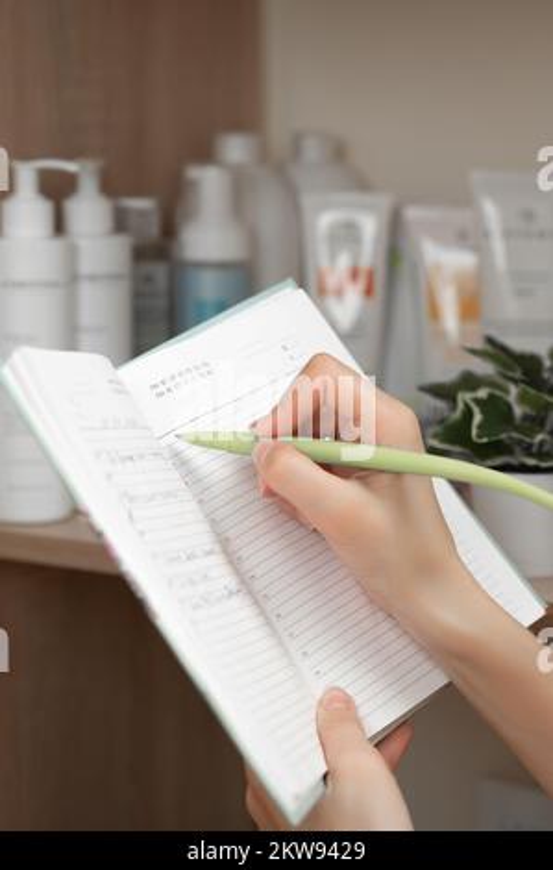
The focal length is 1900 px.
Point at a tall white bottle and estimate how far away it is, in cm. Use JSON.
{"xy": [100, 269], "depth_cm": 100.3}
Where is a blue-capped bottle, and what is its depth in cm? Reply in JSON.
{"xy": [209, 248], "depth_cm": 105.5}
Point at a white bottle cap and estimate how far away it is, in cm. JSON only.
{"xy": [213, 219], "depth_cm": 105.6}
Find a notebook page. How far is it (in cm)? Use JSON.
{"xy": [285, 543], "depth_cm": 81.6}
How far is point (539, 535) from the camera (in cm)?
92.6
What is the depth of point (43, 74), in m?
1.01
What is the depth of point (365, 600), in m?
0.82
